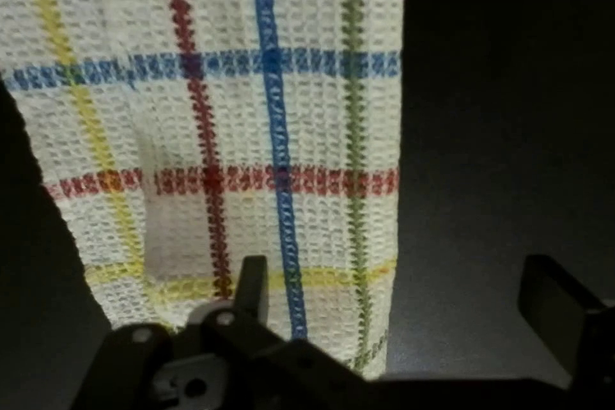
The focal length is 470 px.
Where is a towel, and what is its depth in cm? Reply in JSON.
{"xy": [314, 128], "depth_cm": 17.3}
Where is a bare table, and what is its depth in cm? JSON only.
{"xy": [505, 160], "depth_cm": 19.3}
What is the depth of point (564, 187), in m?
0.199
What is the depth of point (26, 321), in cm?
22.7
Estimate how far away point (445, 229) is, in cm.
20.8
